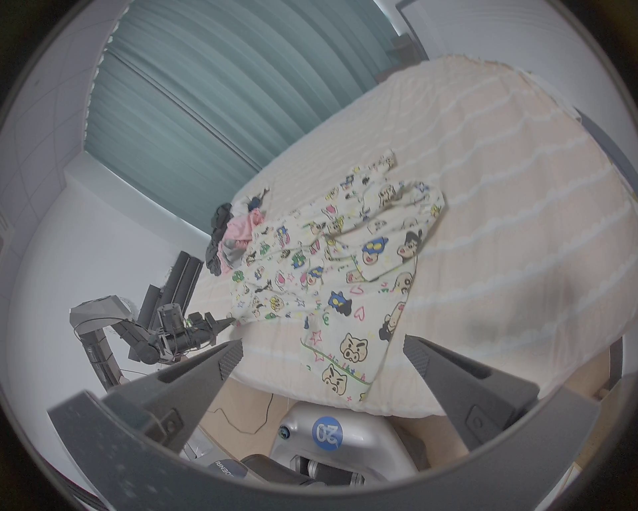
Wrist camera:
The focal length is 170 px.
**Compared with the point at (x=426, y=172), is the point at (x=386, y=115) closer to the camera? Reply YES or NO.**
NO

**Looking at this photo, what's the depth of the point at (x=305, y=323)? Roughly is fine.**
12 inches

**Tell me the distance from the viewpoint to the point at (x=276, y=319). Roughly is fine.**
15 inches

